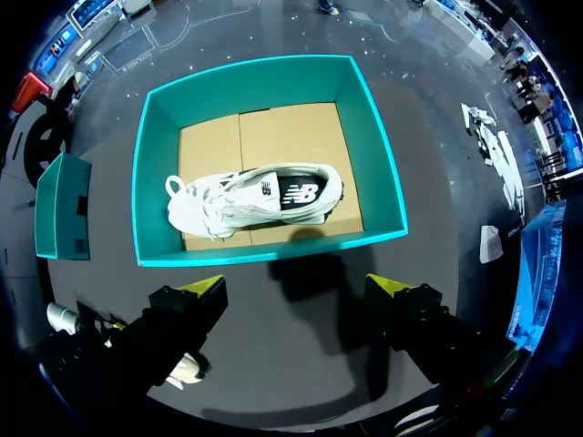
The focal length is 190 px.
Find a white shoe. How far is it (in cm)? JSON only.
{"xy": [255, 195], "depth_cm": 25.1}
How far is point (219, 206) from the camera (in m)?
0.25
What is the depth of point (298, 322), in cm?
32.7
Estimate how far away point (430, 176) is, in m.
0.38
